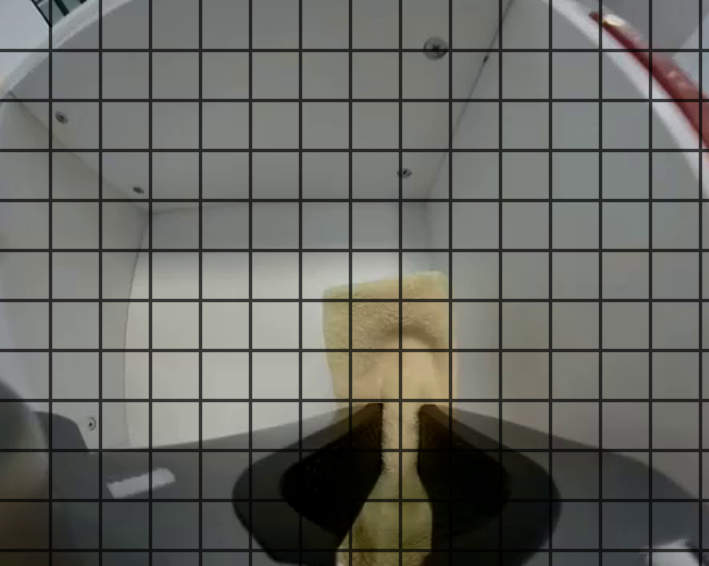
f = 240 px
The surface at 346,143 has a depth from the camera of 19.9cm.
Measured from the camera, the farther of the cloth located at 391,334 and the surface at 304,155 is the surface at 304,155.
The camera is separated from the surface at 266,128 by 18.4cm.
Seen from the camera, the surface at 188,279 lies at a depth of 27.6cm.
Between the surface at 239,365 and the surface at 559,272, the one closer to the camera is the surface at 559,272.
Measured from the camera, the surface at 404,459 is 9.6cm away.
